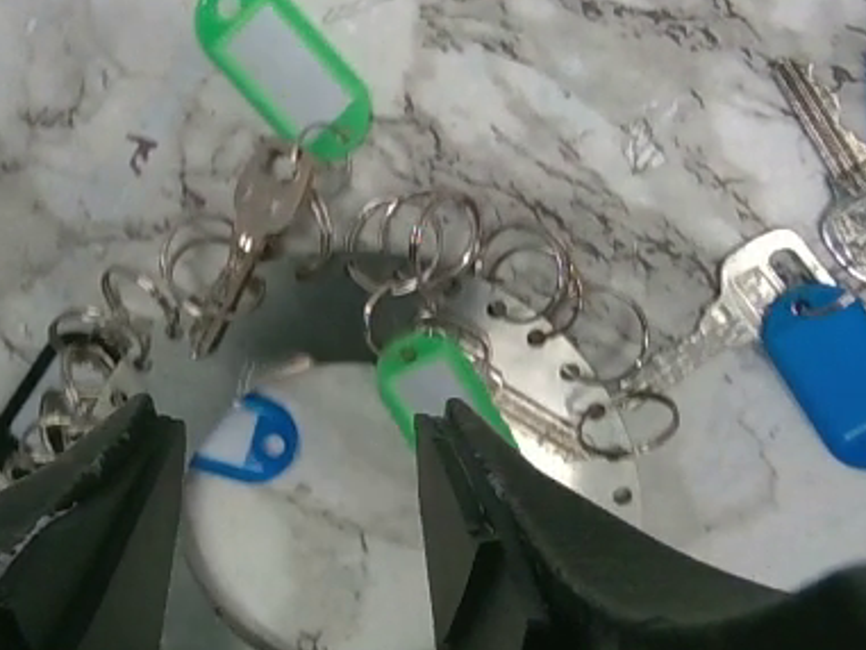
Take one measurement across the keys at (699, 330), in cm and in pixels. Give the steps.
Physical size ≈ 5.3 cm
Endpoints: (616, 394), (808, 247)
Size in pixels = √((808 − 616)² + (394 − 247)²) = 242 px
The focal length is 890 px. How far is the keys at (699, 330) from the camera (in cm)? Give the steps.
Depth = focal length × physical size ÷ size in pixels = 890 × 5.3 ÷ 242 = 19.5 cm
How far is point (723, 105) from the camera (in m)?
0.193
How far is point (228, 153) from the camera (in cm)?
21.0
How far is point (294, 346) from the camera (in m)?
0.218
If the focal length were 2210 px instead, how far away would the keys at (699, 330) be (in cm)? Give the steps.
Depth = focal length × physical size ÷ size in pixels = 2210 × 5.3 ÷ 242 = 48.4 cm
